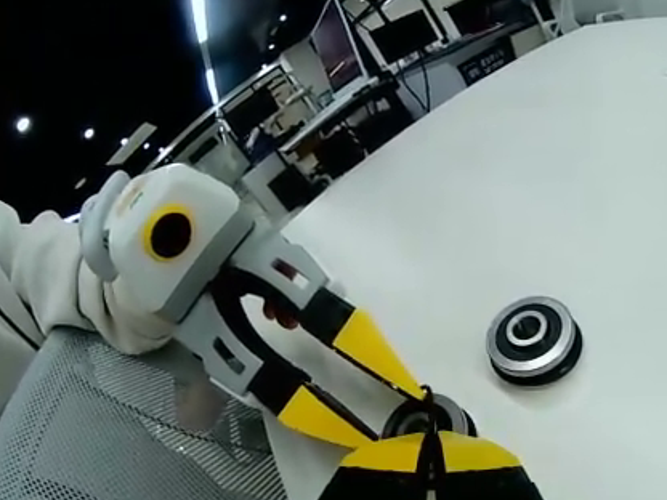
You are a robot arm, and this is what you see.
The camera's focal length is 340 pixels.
The surface at column 218, row 149 is how far from the camera? ~509.4 cm
Looking at this photo, would you say the surface at column 348, row 228 is nearer to the camera than the surface at column 417, row 478? No
depth from camera for the surface at column 515, row 132 ~32.3 cm
Estimate how far from the lens the surface at column 363, row 287 is. ~27.4 cm
camera to the surface at column 274, row 66 longer than camera to the surface at column 233, row 36? Yes
